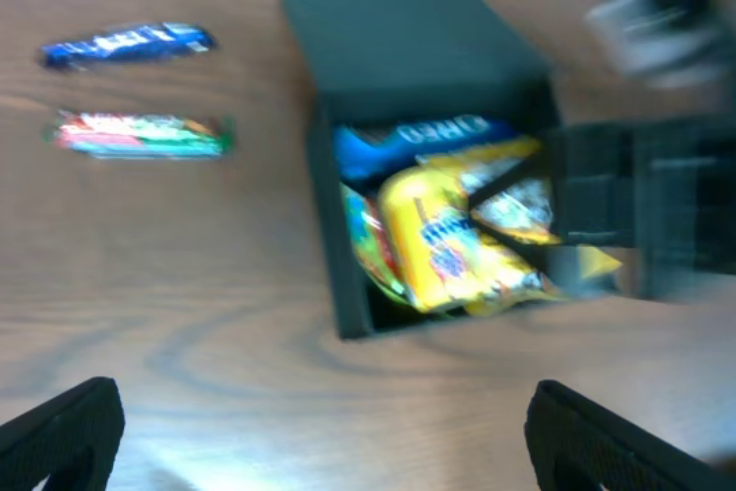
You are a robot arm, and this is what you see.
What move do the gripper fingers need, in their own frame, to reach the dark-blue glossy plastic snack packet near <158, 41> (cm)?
left: 13.6, up: 6.4, forward: 33.5

